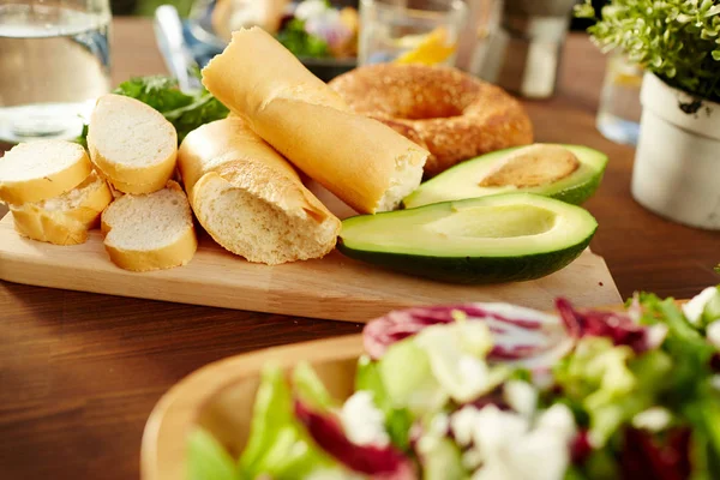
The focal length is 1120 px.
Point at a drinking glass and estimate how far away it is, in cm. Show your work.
Pixel: (621, 101)
Edges: (619, 142), (621, 54)
Apparent size = √((621 − 619)² + (142 − 54)²) = 88 px
True size ≈ 5.9 cm
Distance = focal length × true size / apparent size = 1120 × 5.9 / 88 = 75.1 cm
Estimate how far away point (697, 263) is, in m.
0.609
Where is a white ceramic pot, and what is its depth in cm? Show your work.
Pixel: (678, 156)
Edges: (664, 82), (691, 226)
Apparent size = √((691 − 664)² + (226 − 82)²) = 147 px
True size ≈ 8.2 cm
Distance = focal length × true size / apparent size = 1120 × 8.2 / 147 = 62.5 cm
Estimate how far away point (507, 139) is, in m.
0.645
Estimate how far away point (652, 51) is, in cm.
59.1
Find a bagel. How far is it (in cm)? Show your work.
Pixel: (438, 109)
Edges: (333, 81), (532, 138)
Apparent size = √((532 − 333)² + (138 − 81)²) = 207 px
True size ≈ 12.4 cm
Distance = focal length × true size / apparent size = 1120 × 12.4 / 207 = 67.1 cm
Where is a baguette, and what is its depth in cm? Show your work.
Pixel: (313, 124)
Edges: (220, 54), (407, 193)
Apparent size = √((407 − 220)² + (193 − 54)²) = 233 px
True size ≈ 11.7 cm
Distance = focal length × true size / apparent size = 1120 × 11.7 / 233 = 56.2 cm
